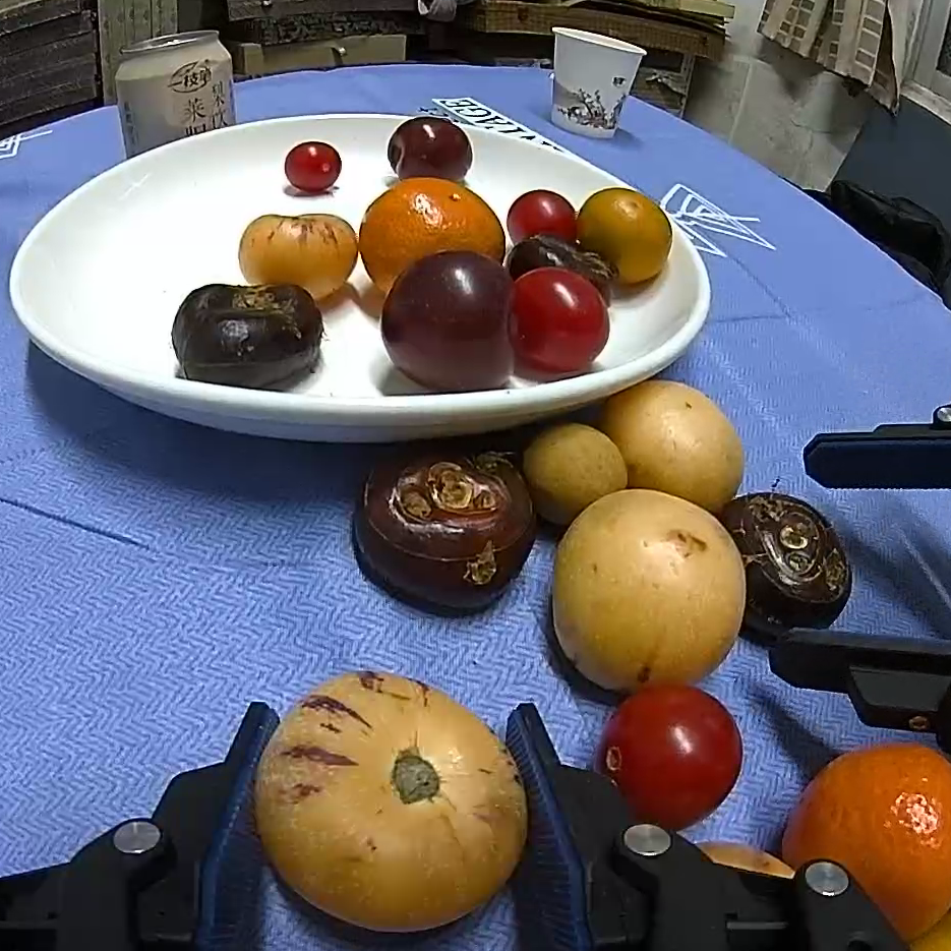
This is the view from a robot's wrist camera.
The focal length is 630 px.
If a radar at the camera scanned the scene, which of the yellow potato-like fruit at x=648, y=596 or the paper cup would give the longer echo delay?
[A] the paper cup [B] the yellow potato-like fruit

[A]

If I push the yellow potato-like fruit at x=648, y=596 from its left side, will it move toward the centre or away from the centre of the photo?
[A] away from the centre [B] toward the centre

[A]

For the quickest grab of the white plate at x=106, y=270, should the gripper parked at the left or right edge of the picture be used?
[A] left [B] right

[A]

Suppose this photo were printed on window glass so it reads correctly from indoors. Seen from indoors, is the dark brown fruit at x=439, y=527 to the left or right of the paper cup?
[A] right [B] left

[B]

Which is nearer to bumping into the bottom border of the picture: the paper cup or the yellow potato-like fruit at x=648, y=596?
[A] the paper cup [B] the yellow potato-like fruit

[B]

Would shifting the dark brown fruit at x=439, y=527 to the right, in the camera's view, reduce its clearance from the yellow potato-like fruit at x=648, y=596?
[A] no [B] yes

[B]

